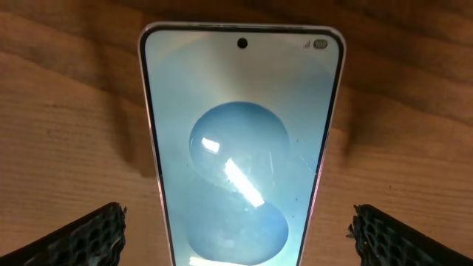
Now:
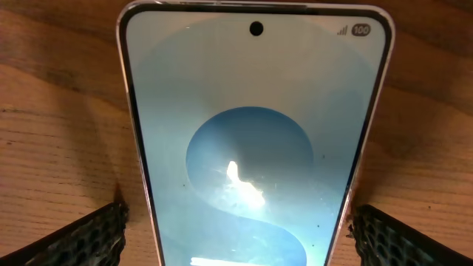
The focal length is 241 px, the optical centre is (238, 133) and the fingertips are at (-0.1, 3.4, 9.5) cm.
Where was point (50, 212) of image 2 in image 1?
[77, 190]
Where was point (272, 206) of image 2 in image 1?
[258, 183]
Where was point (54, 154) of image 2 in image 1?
[83, 140]
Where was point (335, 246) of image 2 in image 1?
[312, 219]
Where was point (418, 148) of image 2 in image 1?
[376, 136]
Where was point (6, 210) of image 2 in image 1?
[41, 188]
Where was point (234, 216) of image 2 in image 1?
[227, 191]
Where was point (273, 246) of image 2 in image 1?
[260, 218]
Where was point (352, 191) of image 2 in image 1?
[322, 172]
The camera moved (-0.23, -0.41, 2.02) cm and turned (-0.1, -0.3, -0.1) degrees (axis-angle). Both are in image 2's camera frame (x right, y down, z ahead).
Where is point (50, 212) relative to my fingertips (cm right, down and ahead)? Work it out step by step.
Same point in image 1: (77, 190)
Lens distortion: small
Corrected for the turn = (77, 190) rotated by (0.1, 0.3, 0.1) degrees = (79, 189)
Disparity in x = 79 − 50 = 29 px
Pixels from centre = 79 − 238 = -159 px
Depth = (focal length × move right − pixels from centre × move ahead) ÷ disparity = (241 × (-0.23) − (-159) × 2.02) ÷ 29 = (-55.43 − (-321.18)) ÷ 29 = 265.75 ÷ 29 = 9.2 cm
Right of the camera = (x − centre x) × depth ÷ focal length = (50 − 238) × 9.2 ÷ 241 = -7.2 cm
Down from the camera = (y − centre y) × depth ÷ focal length = (212 − 133) × 9.2 ÷ 241 = 3.0 cm
From the fingertips = (right, down, depth) − fingertips = (-7.2, 3.0, 9.2) − (-0.1, 3.4, 9.5) = (-7.1, -0.4, -0.3) cm
If I closed now, would that point be between the fingertips? no
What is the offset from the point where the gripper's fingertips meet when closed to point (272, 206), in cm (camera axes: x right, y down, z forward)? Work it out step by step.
Same point in image 1: (258, 183)
Lens distortion: small
Corrected for the turn = (258, 183) rotated by (0.1, 0.3, 0.1) degrees = (259, 183)
Disparity in y = 183 − 206 = -23 px
Pixels from centre = 183 − 133 = 50 px
Depth = (focal length × move down − pixels from centre × move ahead) ÷ disparity = (241 × (-0.41) − 50 × 2.02) ÷ (-23) = (-98.81 − 101) ÷ (-23) = -199.81 ÷ (-23) = 8.7 cm
Right of the camera = (x − centre x) × depth ÷ focal length = (272 − 238) × 8.7 ÷ 241 = 1.2 cm
Down from the camera = (y − centre y) × depth ÷ focal length = (206 − 133) × 8.7 ÷ 241 = 2.6 cm
From the fingertips = (right, down, depth) − fingertips = (1.2, 2.6, 8.7) − (-0.1, 3.4, 9.5) = (1.3, -0.8, -0.8) cm
If I closed now, would that point be between the fingertips? maybe
